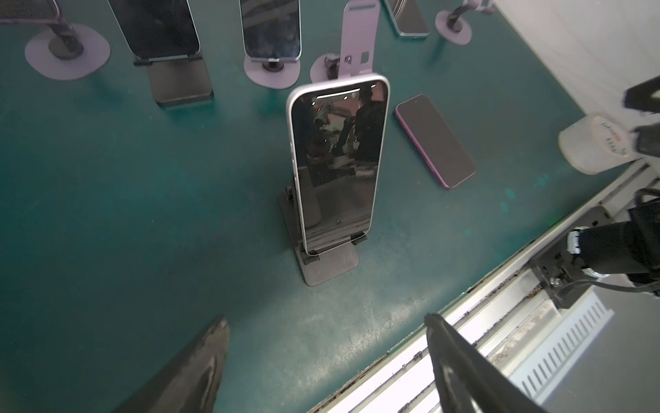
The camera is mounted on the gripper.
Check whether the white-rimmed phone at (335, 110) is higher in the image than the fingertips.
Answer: Yes
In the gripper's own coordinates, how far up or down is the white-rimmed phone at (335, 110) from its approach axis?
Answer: Up: 6.8 cm
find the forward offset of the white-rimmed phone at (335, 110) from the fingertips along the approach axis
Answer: 9.4 cm
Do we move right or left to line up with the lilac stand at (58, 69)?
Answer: Left
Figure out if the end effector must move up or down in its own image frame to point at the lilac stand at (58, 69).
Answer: Up
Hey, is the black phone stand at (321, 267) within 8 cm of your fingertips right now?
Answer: No
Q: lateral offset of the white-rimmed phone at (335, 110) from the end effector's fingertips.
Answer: Right: 0.8 cm
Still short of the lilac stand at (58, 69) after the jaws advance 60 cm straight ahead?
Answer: No
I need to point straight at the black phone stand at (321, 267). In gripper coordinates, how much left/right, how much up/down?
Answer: Left: 0.2 cm; down: 10.1 cm
